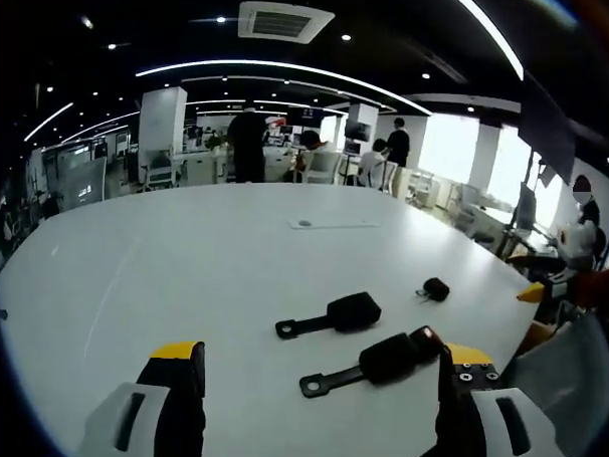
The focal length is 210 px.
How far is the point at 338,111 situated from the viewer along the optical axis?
17.965 feet

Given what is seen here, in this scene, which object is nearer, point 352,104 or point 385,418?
point 385,418

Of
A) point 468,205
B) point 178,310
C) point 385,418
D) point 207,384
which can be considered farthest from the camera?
point 468,205

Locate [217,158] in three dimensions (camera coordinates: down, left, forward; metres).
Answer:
(-1.017, 1.248, 2.753)

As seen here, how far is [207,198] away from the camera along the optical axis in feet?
2.63

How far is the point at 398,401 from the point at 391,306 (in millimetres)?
182

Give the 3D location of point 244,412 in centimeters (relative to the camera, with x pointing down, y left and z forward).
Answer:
(19.4, 6.9, 15.8)

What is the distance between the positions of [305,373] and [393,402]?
118 millimetres

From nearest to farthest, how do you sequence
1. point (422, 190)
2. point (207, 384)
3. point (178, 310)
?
point (207, 384) < point (178, 310) < point (422, 190)

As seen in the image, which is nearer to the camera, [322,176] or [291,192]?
[291,192]

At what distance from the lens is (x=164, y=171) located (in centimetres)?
242.0

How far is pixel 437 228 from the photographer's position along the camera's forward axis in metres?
0.77

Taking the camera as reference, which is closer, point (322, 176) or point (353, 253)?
point (353, 253)

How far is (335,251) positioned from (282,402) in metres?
0.37

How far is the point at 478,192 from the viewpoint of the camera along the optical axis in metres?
2.27

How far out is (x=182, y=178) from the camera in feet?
8.74

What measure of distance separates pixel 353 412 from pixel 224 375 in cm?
15.7

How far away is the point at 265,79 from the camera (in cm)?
428.3

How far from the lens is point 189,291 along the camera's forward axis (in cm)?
32.2

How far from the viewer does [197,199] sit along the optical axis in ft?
2.54

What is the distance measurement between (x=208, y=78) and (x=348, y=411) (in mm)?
5688

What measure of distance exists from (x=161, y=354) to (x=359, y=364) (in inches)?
9.48

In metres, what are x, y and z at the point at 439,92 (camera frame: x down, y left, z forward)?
(-2.975, -2.769, 3.150)
